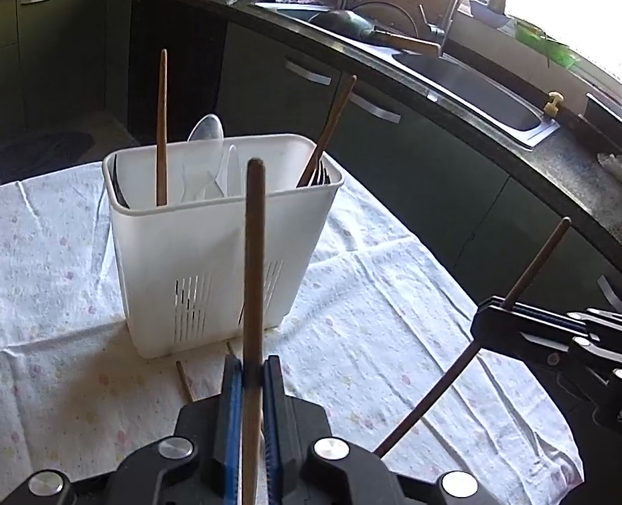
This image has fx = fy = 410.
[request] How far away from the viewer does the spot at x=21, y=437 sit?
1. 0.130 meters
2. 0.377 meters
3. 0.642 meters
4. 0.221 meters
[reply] 4
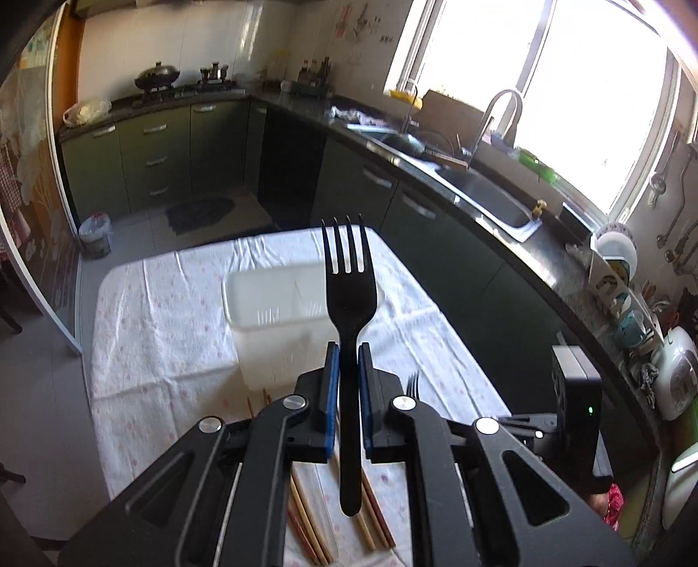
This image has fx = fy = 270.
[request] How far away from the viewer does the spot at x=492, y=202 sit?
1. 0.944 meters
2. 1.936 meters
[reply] 1
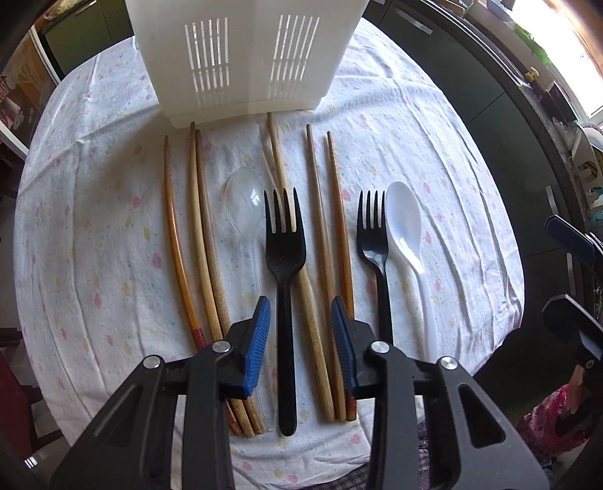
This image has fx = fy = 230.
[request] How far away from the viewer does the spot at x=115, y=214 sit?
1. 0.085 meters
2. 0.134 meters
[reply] 2
